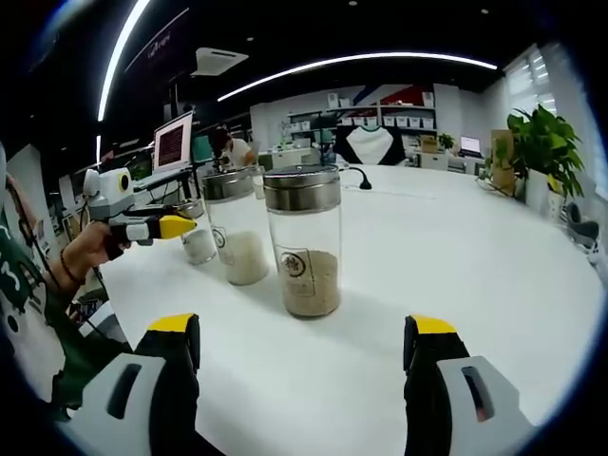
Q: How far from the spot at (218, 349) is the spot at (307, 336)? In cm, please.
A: About 7.5 cm.
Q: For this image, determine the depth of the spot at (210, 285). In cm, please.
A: Roughly 21.3 cm from the viewpoint.
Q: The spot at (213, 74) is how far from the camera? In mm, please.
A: Somewhere near 2533 mm.
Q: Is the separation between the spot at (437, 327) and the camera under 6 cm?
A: No
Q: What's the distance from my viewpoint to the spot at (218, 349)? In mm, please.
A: It's 133 mm away.
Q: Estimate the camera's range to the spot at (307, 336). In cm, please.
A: Around 14.4 cm.
